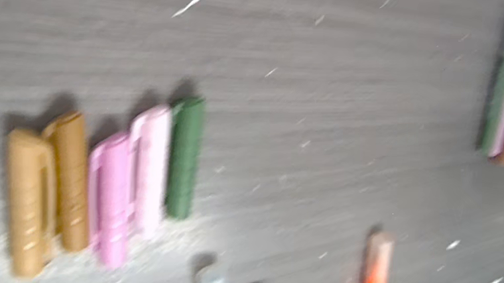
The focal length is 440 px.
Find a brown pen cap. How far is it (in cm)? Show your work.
Location: (67, 132)
Edges: (62, 115), (76, 251)
Size in the image = sqrt((76 - 62)^2 + (251 - 115)^2) = 137 px
Physical size: about 5.7 cm
Depth = focal length * physical size / size in the image = 440 * 5.7 / 137 = 18.3 cm
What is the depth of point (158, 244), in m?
0.23
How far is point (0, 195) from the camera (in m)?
0.18
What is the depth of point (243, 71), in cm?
23.9
